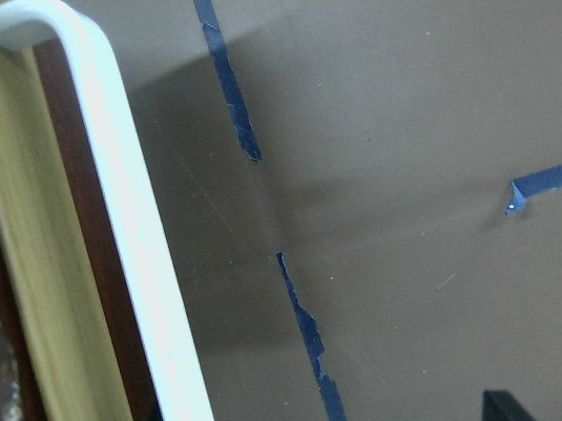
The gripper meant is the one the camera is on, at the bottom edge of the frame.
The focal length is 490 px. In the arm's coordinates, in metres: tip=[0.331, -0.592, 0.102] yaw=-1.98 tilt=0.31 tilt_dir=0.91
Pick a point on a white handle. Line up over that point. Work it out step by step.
White handle: at (22, 23)
Where the gripper would land: (374, 335)
Error right in the picture ~ -0.092 m
Error up in the picture ~ 0.126 m
Picture right, in the arm's axes = (cos(yaw), sin(yaw)) = (cos(-1.98), sin(-1.98)) = (-0.398, -0.917)
Picture up, in the arm's axes = (-sin(yaw), cos(yaw)) = (0.917, -0.398)
Move = error right * picture right + error up * picture up = -0.092 * (-0.398, -0.917) + 0.126 * (0.917, -0.398) = (0.152, 0.034) m
Target = tip + move = (0.331, -0.592) + (0.152, 0.034) = (0.483, -0.558) m
Distance to move = sqrt(0.152**2 + 0.034**2) = 0.156 m
Lined up to begin with (within 0.02 m)? 0.156 >= 0.02, so no
